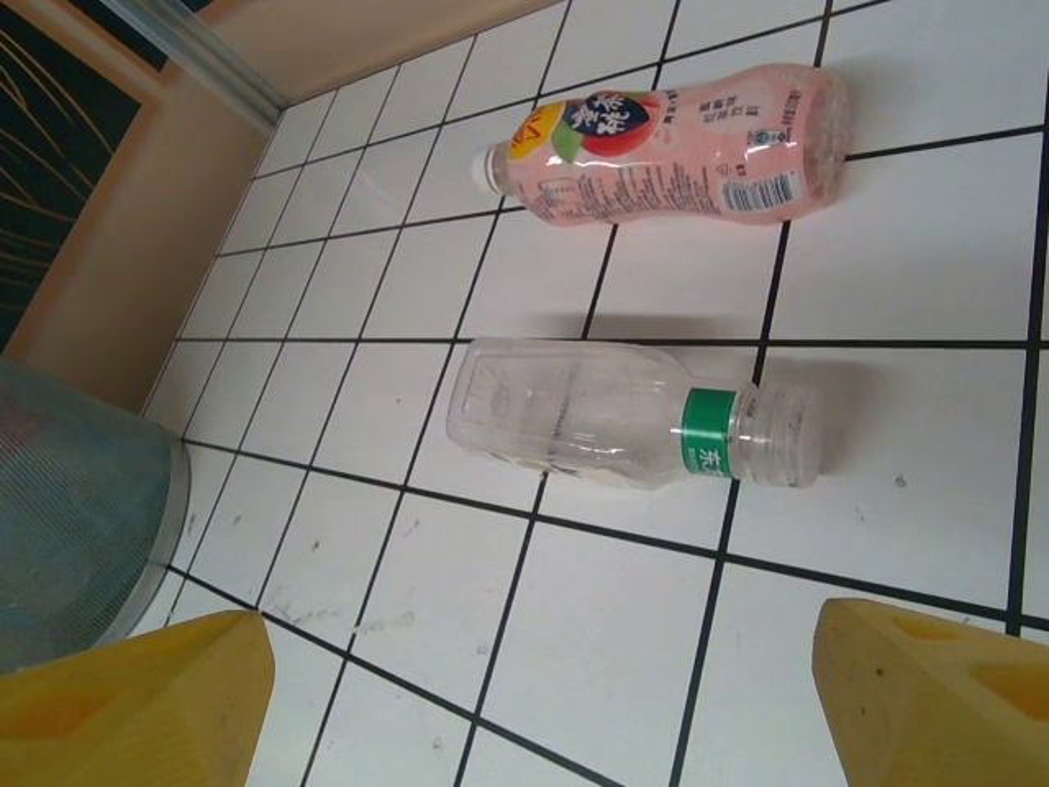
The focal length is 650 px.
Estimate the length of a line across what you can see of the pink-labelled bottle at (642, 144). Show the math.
Physical span ~ 19.7 cm
Endpoints: (488, 147), (847, 142)
Span in the image = sqrt((847 - 488)**2 + (147 - 142)**2) = 359 px
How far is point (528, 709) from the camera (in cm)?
29.5
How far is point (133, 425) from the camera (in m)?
0.530
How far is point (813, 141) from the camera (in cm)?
27.3
